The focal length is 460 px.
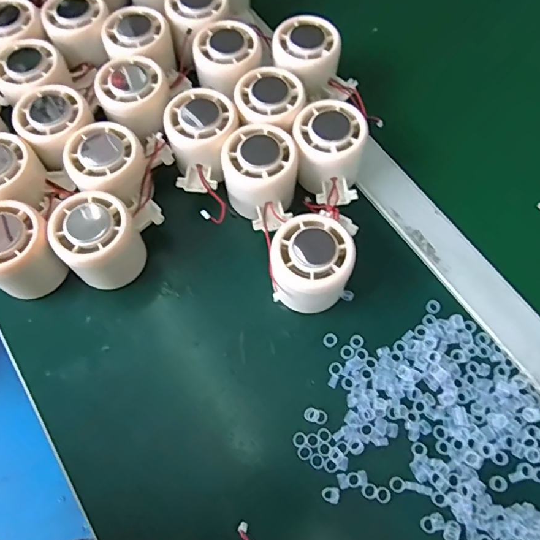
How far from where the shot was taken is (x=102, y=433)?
310 millimetres

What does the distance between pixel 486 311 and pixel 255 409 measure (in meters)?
0.186

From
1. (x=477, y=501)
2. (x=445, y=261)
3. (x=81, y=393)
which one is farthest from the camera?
(x=445, y=261)

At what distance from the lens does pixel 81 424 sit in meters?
0.311

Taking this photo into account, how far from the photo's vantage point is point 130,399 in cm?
32.1

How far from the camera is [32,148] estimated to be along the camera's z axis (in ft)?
1.130

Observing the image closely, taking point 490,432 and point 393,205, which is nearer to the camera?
point 490,432

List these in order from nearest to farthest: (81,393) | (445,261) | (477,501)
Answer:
1. (477,501)
2. (81,393)
3. (445,261)

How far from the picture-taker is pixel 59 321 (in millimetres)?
341

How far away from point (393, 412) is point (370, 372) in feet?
0.100

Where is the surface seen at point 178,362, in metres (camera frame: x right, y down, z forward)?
(-0.066, 0.067, 0.331)

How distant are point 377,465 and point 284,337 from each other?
0.106 m

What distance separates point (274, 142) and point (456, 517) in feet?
0.922

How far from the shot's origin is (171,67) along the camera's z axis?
0.408 m

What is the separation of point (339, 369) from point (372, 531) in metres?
0.103

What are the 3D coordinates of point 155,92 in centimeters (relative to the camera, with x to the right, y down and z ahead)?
(-8.8, -13.7, 36.4)

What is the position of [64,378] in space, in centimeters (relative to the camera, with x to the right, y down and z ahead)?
(-14.5, 7.7, 32.5)

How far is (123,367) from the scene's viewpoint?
0.330 metres

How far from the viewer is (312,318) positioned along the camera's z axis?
1.130 ft

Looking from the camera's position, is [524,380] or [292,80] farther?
[292,80]

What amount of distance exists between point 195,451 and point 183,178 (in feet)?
0.658

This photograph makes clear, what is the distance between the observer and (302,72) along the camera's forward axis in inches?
14.91
